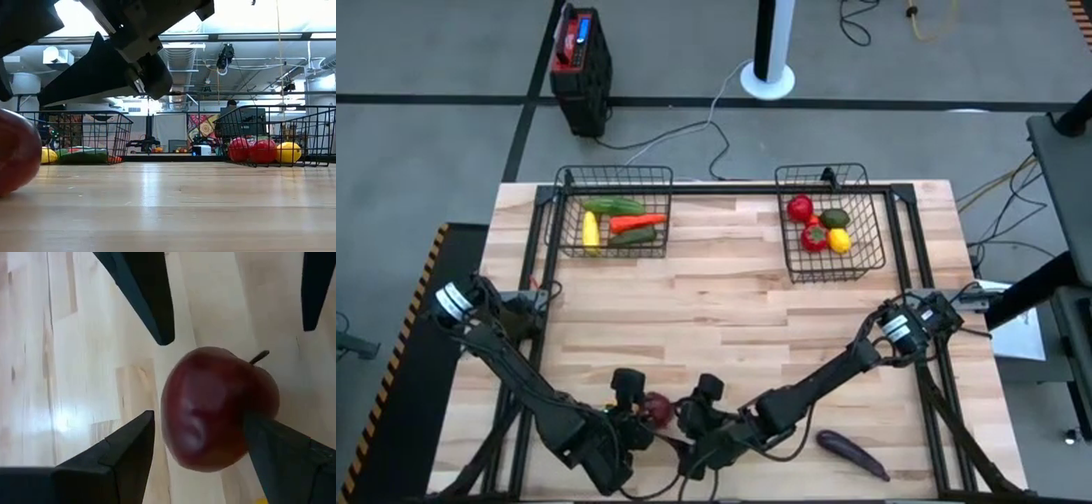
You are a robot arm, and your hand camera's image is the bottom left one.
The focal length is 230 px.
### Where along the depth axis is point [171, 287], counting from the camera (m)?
Relative to the camera, point [171, 287] sits at a depth of 0.205 meters.

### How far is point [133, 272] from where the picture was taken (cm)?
Looking through the camera, point [133, 272] is about 9.7 centimeters away.

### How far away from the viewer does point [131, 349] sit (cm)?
Point [131, 349] appears at a camera distance of 22.0 centimeters.

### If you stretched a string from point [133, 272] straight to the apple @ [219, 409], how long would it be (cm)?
distance from point [133, 272] to the apple @ [219, 409] is roughly 7.4 centimeters

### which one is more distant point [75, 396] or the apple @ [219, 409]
Between point [75, 396] and the apple @ [219, 409], the object deeper in the scene is point [75, 396].

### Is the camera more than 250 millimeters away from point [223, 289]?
no

